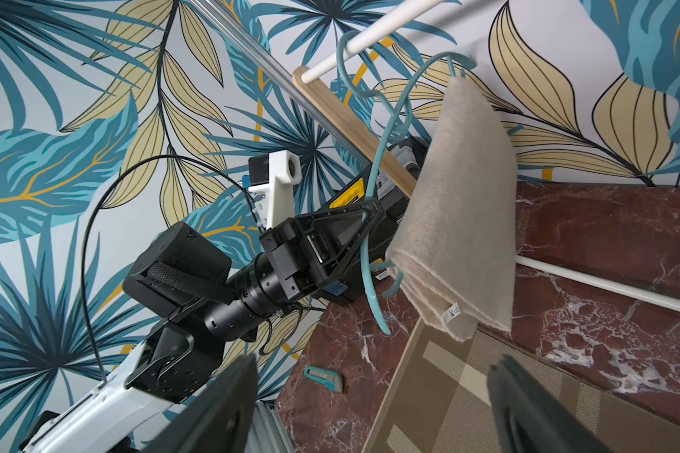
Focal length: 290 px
Distance from the claw tips to the white rail at column 412, row 12 is estimated at 213 millimeters.
